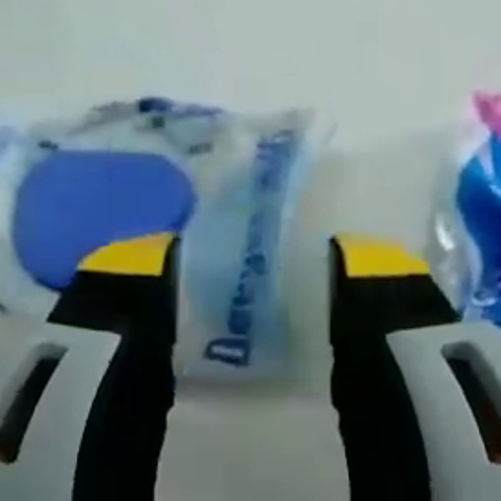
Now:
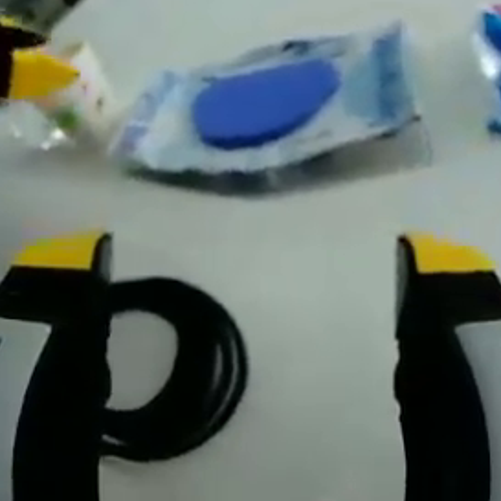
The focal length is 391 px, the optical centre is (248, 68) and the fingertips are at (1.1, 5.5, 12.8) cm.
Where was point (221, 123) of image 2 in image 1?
[36, 237]
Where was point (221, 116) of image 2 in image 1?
[39, 223]
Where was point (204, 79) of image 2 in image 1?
[42, 145]
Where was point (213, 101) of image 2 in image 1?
[37, 193]
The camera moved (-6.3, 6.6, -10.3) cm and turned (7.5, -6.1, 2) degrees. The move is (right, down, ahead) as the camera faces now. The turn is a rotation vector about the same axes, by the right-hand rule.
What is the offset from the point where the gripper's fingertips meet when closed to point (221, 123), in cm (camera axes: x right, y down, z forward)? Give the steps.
Match in image 1: (36, 237)
Lens distortion: too large to triangulate
Depth by eye ≈ 25.4 cm
Right of the camera = (x − centre x) × depth ÷ focal length = (221 − 248) × 25.4 ÷ 391 = -1.8 cm
Down from the camera = (y − centre y) × depth ÷ focal length = (123 − 68) × 25.4 ÷ 391 = 3.6 cm
From the fingertips = (right, down, depth) − fingertips = (-1.8, 3.6, 25.4) − (1.1, 5.5, 12.8) = (-2.9, -1.9, 12.6) cm
Between the fingers? no
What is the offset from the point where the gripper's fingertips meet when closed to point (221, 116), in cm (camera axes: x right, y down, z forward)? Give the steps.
Match in image 1: (39, 223)
Lens distortion: too large to triangulate
Depth by eye ≈ 26.1 cm
Right of the camera = (x − centre x) × depth ÷ focal length = (221 − 248) × 26.1 ÷ 391 = -1.8 cm
Down from the camera = (y − centre y) × depth ÷ focal length = (116 − 68) × 26.1 ÷ 391 = 3.2 cm
From the fingertips = (right, down, depth) − fingertips = (-1.8, 3.2, 26.1) − (1.1, 5.5, 12.8) = (-2.9, -2.3, 13.3) cm
Between the fingers? no
